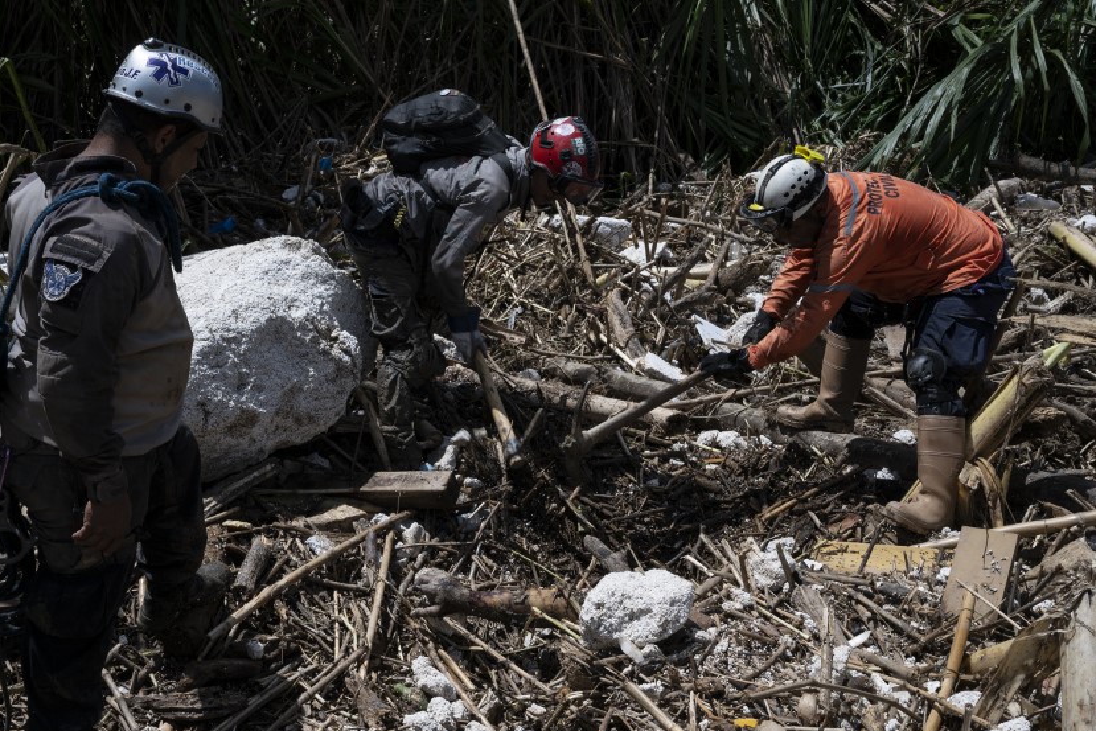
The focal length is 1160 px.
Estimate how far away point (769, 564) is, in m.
4.406
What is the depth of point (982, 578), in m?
4.023
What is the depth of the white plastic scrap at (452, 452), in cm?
494.1
